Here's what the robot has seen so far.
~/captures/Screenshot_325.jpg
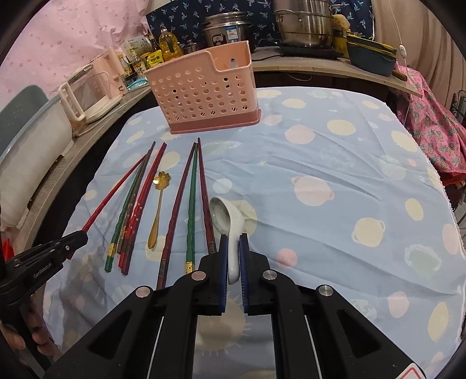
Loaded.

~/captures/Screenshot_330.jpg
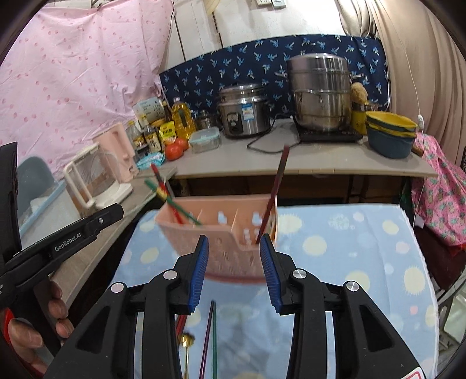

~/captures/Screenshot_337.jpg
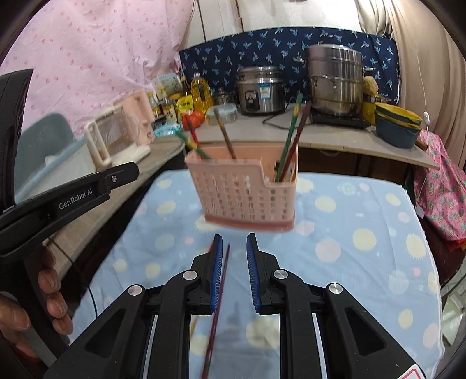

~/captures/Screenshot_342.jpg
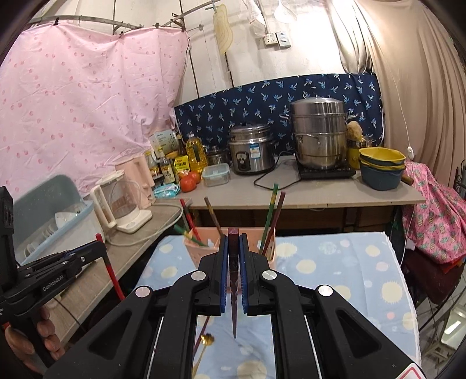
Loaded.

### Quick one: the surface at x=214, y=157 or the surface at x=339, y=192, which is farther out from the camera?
The surface at x=214, y=157

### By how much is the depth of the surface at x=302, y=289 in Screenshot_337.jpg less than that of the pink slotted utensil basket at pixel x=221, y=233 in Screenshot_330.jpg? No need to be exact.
16 cm

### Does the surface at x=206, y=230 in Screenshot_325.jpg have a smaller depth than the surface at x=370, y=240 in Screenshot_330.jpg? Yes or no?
Yes

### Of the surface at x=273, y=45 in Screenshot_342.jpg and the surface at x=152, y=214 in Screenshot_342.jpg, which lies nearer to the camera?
The surface at x=152, y=214 in Screenshot_342.jpg

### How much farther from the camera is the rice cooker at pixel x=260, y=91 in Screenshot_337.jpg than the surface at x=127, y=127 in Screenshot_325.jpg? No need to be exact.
30 cm

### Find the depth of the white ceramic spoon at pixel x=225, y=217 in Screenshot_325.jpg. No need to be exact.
About 15 cm

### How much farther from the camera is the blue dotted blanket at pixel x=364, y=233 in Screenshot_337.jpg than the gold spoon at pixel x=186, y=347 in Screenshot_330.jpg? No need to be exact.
7 cm

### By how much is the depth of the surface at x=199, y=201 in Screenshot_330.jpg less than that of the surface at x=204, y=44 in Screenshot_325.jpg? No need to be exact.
51 cm

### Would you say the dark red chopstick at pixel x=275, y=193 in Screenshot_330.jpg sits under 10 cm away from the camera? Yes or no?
No

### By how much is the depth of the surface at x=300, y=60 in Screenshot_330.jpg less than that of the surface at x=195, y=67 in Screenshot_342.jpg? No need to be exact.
61 cm

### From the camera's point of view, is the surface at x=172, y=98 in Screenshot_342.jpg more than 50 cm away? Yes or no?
Yes

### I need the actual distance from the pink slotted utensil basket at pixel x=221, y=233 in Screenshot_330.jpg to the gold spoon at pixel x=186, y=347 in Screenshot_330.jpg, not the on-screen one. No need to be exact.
About 21 cm

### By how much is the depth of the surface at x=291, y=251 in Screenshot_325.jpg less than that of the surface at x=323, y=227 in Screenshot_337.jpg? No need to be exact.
16 cm

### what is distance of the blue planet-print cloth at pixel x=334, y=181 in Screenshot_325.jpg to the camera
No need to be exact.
About 19 cm

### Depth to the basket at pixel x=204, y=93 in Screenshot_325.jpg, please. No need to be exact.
About 26 cm

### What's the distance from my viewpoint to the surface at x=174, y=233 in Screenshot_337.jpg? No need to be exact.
About 36 cm

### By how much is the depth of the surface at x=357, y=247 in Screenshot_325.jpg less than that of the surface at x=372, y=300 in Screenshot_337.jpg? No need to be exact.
4 cm

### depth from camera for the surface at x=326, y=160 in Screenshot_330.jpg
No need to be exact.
About 54 cm

